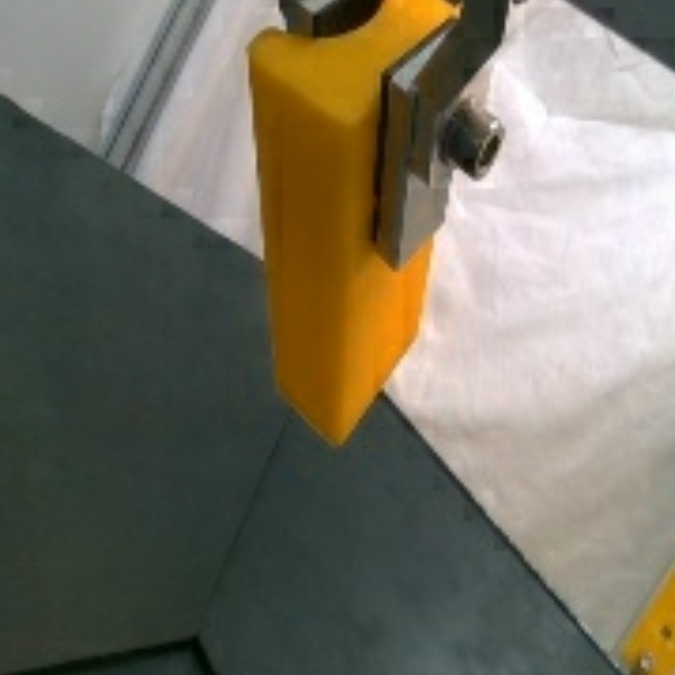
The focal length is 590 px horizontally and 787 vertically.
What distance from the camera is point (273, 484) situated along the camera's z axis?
438 mm

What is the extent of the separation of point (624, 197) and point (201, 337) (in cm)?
37.3

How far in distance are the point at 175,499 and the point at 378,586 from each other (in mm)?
141

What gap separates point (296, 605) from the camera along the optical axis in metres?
0.389

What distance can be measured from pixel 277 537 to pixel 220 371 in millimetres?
95

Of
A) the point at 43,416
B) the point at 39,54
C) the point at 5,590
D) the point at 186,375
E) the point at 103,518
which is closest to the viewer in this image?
the point at 5,590

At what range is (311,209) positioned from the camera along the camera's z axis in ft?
0.409

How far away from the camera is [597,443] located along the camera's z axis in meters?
0.474

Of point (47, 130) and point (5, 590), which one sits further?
point (47, 130)

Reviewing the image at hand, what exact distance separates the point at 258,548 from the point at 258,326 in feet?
0.402

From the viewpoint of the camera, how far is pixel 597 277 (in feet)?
1.655

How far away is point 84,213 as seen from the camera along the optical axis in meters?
0.326

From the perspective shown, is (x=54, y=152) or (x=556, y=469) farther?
(x=556, y=469)

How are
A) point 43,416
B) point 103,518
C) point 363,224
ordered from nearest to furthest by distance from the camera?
point 363,224 → point 43,416 → point 103,518

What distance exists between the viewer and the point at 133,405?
0.344m

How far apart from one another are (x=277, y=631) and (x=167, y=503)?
0.305 ft

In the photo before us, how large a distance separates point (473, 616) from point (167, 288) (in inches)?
10.04

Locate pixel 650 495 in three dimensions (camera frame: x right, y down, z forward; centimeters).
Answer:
(24.4, 9.2, 46.2)

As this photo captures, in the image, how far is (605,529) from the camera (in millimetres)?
476

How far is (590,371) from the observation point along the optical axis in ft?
1.593

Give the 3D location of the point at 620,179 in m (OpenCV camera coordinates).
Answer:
(0.251, -0.106, 0.521)

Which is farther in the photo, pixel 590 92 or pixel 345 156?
pixel 590 92

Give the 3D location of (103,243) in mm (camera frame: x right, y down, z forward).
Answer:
(-134, -41, 335)
